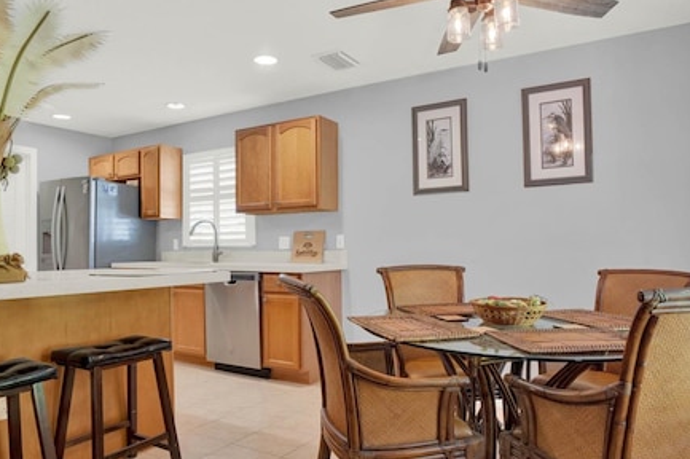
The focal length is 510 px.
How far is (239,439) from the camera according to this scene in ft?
9.09

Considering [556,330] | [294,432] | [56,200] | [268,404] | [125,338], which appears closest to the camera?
[556,330]

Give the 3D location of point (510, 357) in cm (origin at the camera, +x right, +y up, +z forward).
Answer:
(49, -38, 149)

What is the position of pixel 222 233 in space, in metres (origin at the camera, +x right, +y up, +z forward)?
(-1.28, -0.05, 5.23)

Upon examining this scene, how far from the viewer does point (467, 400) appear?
2124 millimetres

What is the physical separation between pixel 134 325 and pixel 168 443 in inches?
23.6

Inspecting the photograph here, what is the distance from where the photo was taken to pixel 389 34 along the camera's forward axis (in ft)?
11.0

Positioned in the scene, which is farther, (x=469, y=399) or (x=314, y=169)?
(x=314, y=169)

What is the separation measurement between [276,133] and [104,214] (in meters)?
2.03

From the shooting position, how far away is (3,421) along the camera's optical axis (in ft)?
6.55

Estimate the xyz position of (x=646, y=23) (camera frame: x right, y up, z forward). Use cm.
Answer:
(187, 128, 325)

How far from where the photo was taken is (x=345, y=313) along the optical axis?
4411 mm

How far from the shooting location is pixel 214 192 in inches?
208

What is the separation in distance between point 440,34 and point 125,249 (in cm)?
383

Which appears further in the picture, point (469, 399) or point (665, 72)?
point (665, 72)

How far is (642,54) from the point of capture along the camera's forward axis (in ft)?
11.1

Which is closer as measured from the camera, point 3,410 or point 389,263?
point 3,410

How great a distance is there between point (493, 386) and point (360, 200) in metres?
2.62

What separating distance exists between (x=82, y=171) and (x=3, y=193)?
901mm

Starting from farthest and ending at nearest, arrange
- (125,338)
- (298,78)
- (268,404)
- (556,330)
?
(298,78)
(268,404)
(125,338)
(556,330)

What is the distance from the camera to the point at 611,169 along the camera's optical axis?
344cm

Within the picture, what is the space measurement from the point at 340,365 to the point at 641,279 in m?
1.80

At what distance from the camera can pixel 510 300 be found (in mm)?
2084
